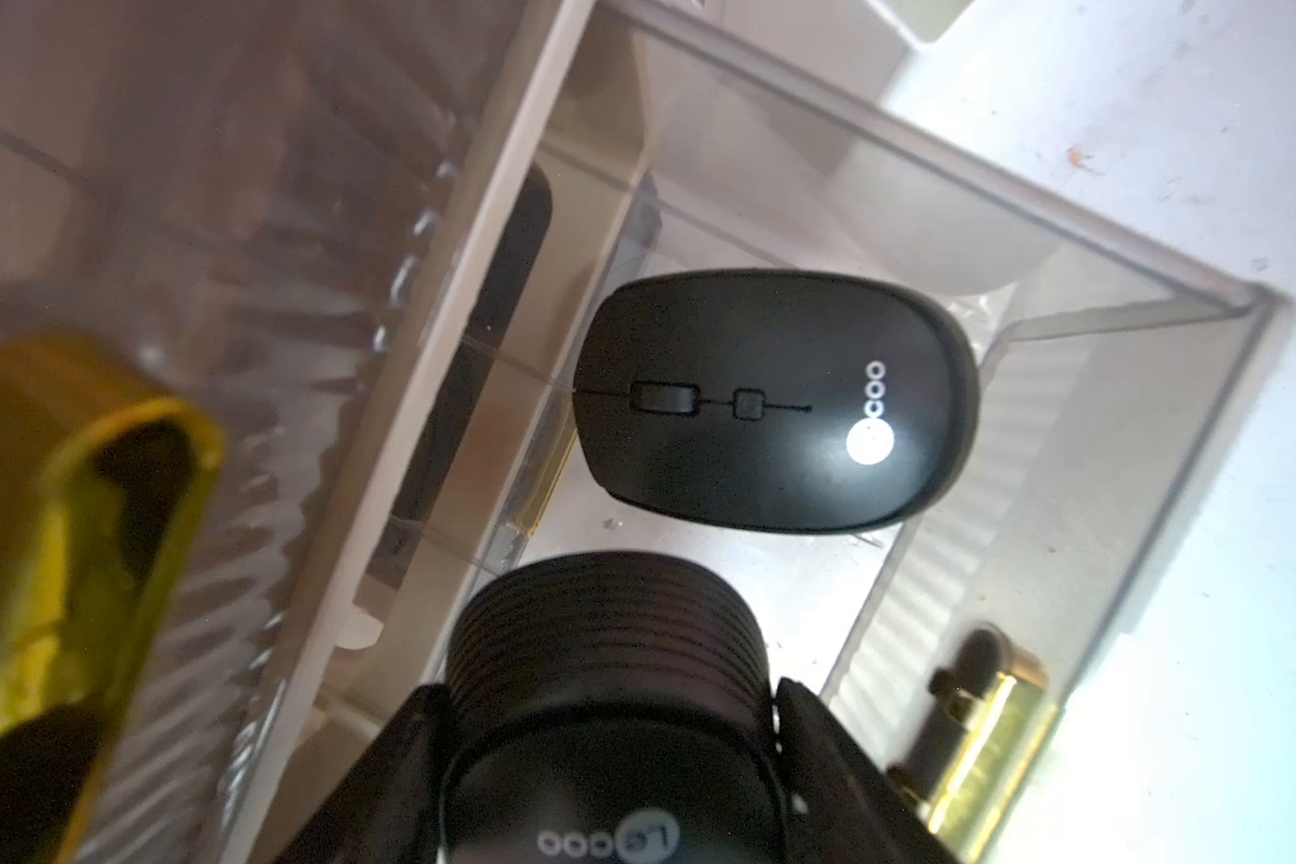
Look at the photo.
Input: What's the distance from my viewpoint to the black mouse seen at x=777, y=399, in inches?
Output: 5 in.
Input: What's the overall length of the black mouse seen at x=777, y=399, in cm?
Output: 9 cm.
